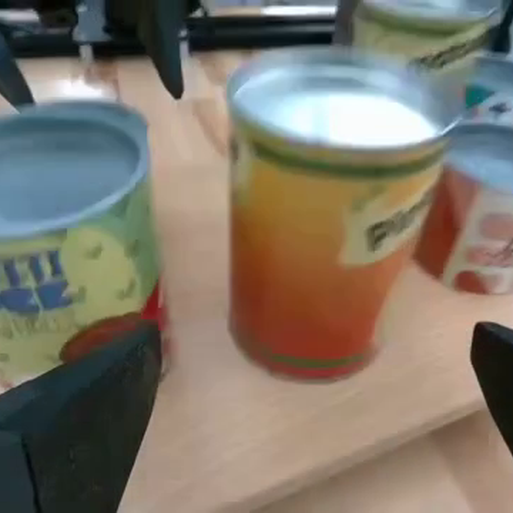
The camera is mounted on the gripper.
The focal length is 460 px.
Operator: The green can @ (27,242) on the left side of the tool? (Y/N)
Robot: Y
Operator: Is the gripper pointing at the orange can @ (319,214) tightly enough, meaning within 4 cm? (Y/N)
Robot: Y
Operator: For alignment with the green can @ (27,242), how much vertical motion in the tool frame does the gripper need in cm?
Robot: up: 2 cm
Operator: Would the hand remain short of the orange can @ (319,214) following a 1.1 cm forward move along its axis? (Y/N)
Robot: Y
